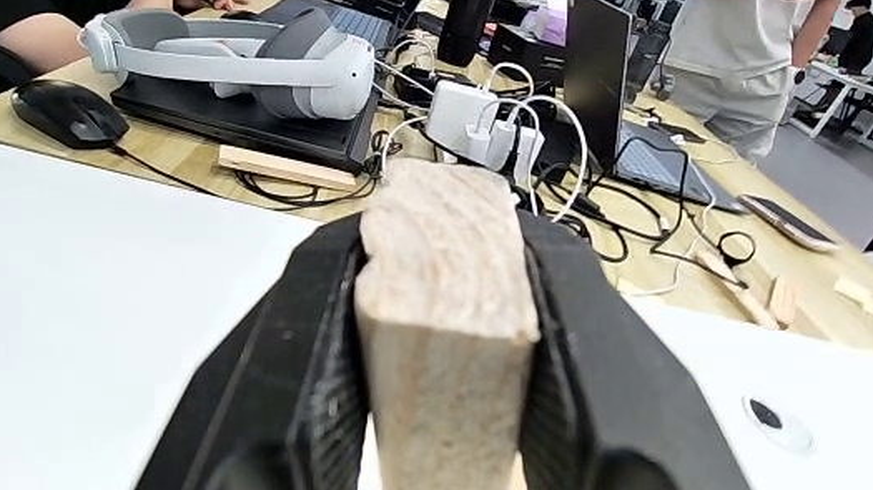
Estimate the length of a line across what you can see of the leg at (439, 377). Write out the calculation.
Actual size ≈ 2.1 cm
Opposite edges: (368, 377), (527, 377)
Apparent size = 527 - 368 = 159 px
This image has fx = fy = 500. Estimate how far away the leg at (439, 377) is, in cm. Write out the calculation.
Distance from the camera = focal length * actual size / apparent size = 500 * 2.1 / 159 = 6.6 cm
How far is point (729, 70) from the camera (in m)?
1.274
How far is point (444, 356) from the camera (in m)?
0.064
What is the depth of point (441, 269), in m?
0.069
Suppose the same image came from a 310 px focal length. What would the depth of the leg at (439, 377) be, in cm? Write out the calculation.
Distance from the camera = focal length * actual size / apparent size = 310 * 2.1 / 159 = 4.1 cm
